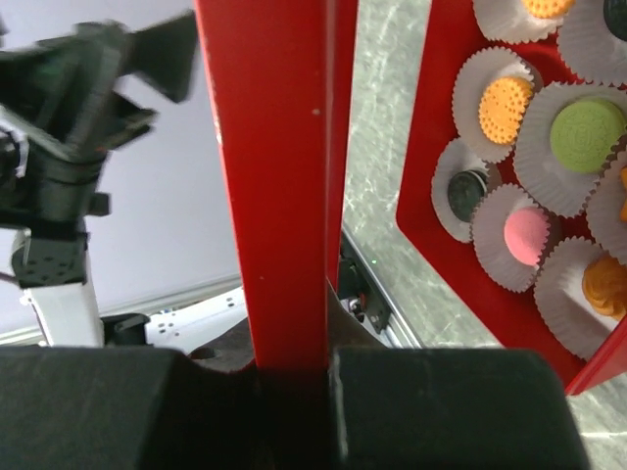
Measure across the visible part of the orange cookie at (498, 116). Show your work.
Actual span ≈ 4.7 cm
Endpoints: (490, 140), (514, 77)
Span in pixels = √((514 − 490)² + (140 − 77)²) = 67 px
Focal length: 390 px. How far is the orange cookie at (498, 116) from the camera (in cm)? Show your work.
Depth = focal length × actual span ÷ span in pixels = 390 × 4.7 ÷ 67 = 27.4 cm
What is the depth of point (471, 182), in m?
0.328
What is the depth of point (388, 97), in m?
0.450
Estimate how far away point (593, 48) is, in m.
0.208
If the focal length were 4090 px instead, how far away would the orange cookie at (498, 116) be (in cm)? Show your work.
Depth = focal length × actual span ÷ span in pixels = 4090 × 4.7 ÷ 67 = 286.9 cm
